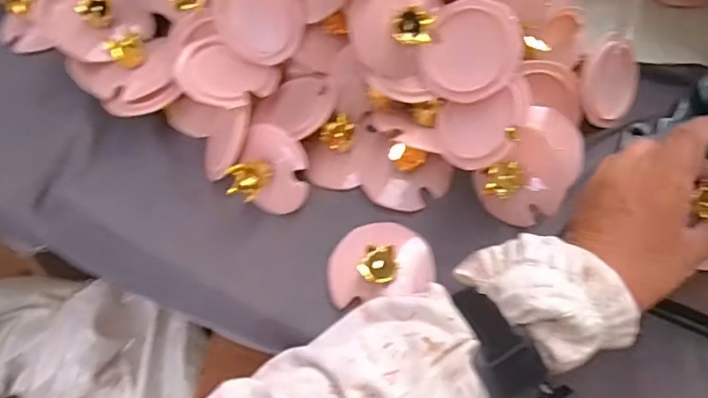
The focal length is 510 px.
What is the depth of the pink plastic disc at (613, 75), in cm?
42.0
